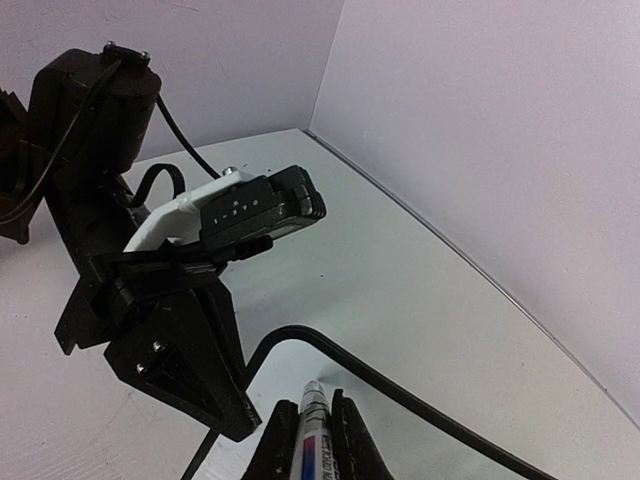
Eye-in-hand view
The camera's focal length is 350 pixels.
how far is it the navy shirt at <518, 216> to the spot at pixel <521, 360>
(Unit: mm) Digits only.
Navy shirt not found
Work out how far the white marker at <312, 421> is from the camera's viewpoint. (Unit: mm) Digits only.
82
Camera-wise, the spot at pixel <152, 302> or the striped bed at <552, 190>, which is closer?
Not found
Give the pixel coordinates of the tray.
Tray not found
